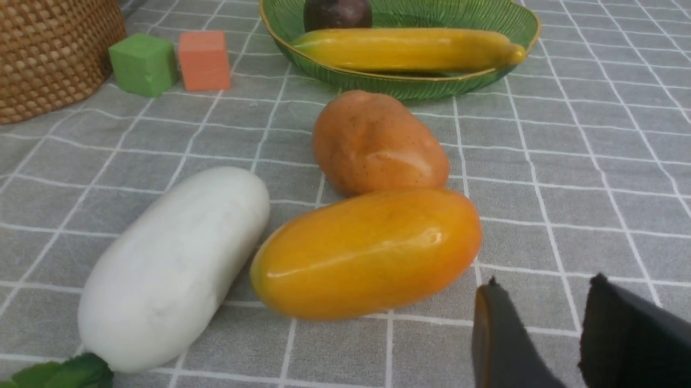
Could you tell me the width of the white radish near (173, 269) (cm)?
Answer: approximately 5.5 cm
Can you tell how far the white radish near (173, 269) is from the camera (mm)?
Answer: approximately 212 mm
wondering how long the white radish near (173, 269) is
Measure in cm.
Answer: approximately 11.4 cm
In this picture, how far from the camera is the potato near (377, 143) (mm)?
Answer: approximately 274 mm
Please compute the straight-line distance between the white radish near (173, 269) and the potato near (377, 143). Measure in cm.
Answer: approximately 12.6 cm
